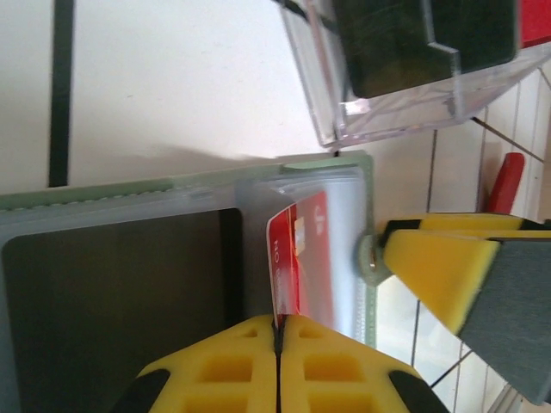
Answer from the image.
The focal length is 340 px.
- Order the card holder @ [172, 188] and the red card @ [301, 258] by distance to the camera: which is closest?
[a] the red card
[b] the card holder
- [b]
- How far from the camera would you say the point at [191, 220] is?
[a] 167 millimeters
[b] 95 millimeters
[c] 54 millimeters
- [b]
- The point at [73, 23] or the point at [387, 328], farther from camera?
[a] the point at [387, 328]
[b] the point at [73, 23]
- [a]
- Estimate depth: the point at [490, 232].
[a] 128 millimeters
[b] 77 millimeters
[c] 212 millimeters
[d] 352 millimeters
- [a]
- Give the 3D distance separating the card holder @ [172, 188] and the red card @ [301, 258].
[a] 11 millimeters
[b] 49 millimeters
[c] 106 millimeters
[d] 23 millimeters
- [b]
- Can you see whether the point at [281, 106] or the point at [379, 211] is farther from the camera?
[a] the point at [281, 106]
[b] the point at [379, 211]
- [b]
